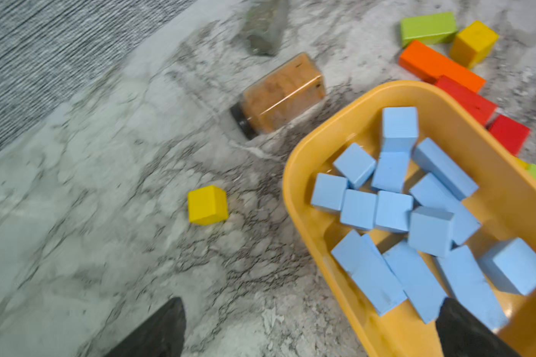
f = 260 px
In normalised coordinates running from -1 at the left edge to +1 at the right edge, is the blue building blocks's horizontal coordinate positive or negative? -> positive
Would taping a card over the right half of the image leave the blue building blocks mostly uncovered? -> no
